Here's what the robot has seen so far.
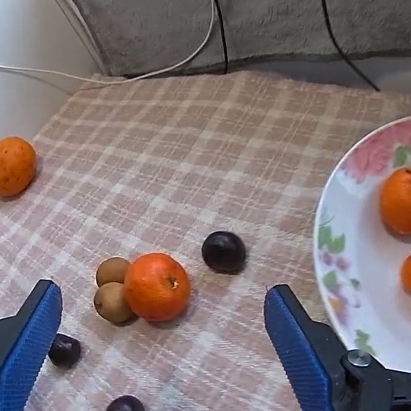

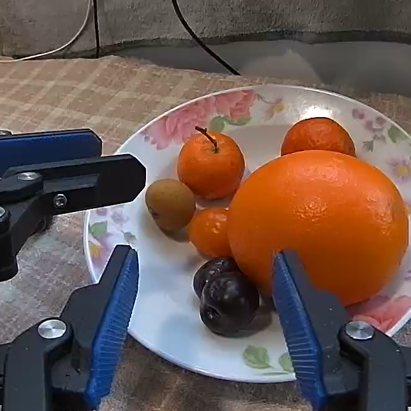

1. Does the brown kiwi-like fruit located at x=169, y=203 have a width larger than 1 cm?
yep
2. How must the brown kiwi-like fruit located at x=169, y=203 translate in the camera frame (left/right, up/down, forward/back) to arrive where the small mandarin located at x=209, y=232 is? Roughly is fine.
right by 2 cm, then down by 1 cm, then back by 1 cm
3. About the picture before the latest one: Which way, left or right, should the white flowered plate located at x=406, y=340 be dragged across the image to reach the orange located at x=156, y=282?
left
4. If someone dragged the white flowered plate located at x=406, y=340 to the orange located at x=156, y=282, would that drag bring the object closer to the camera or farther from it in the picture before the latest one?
farther
